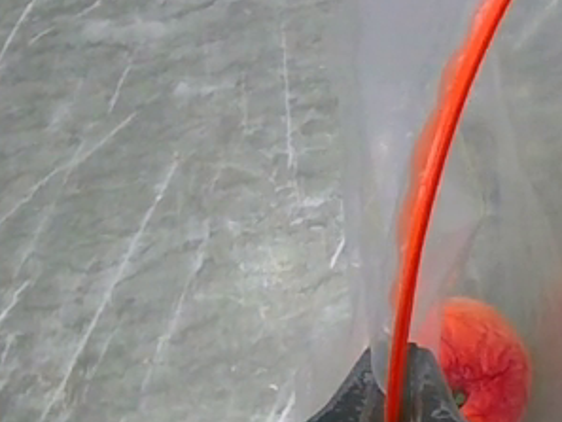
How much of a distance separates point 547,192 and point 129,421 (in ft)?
0.733

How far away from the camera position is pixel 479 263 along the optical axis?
37.6 cm

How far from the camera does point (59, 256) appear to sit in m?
0.432

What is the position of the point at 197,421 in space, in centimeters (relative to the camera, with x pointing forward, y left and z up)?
(37.9, 3.6, -9.6)

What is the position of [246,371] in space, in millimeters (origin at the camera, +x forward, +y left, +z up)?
(383, 14, -74)

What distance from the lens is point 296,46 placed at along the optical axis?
452 mm

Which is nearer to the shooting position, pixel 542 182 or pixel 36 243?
pixel 542 182

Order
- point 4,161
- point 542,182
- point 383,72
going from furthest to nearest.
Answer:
1. point 4,161
2. point 383,72
3. point 542,182

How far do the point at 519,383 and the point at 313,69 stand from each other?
215 mm

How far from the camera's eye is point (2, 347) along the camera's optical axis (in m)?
0.419

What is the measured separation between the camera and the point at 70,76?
47.8 centimetres

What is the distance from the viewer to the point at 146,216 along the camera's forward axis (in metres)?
0.430

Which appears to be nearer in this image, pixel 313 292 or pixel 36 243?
pixel 313 292

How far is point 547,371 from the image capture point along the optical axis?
347mm

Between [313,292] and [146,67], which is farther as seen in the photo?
[146,67]

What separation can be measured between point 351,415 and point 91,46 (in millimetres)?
412

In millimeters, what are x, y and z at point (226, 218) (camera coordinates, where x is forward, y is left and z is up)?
(419, 25, -4)

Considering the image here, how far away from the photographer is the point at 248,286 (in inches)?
15.77

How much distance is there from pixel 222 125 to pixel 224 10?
0.074 metres

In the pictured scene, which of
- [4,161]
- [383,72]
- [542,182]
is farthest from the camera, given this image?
[4,161]

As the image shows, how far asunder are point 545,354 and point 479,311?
64mm

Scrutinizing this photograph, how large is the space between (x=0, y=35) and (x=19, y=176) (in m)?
0.094

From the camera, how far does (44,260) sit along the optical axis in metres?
0.434
